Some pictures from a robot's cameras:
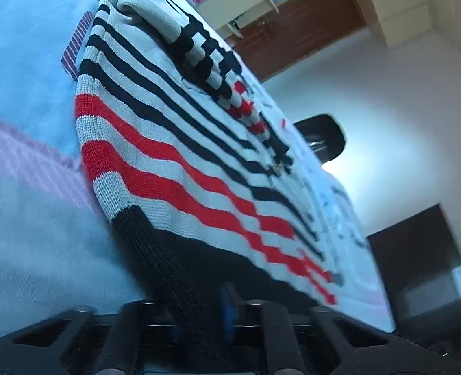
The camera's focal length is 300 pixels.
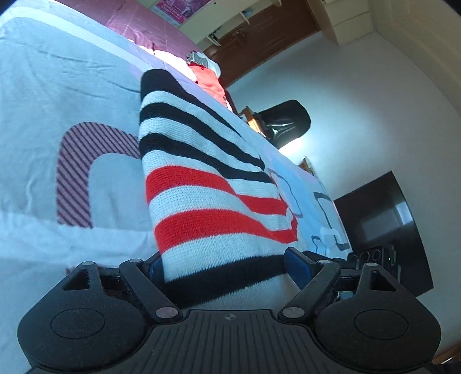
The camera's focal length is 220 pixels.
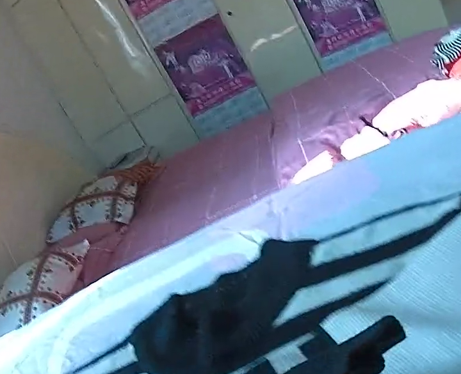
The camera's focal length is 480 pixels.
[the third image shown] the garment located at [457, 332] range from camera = 20 cm
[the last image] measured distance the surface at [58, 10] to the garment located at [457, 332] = 268 cm
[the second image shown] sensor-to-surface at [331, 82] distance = 244 cm
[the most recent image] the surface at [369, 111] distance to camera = 124 cm
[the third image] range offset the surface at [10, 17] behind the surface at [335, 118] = 109 cm
